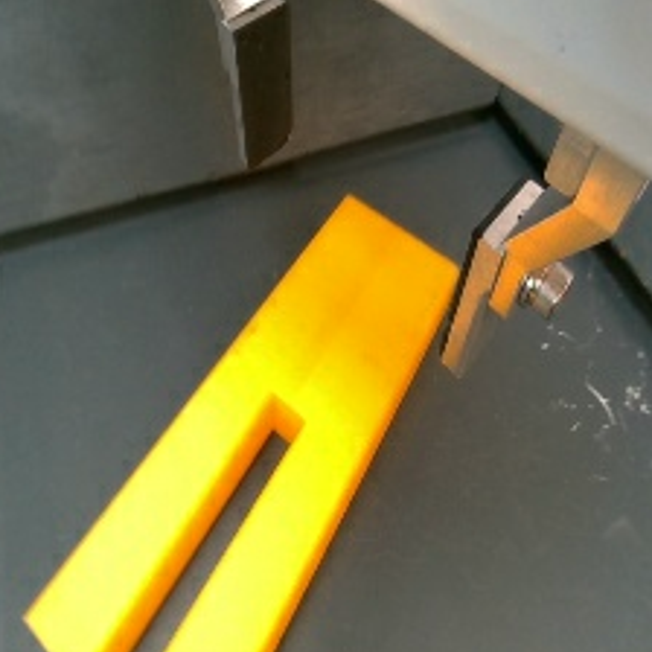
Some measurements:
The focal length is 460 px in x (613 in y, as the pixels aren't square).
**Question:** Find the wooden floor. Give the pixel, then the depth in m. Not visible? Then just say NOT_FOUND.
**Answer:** NOT_FOUND

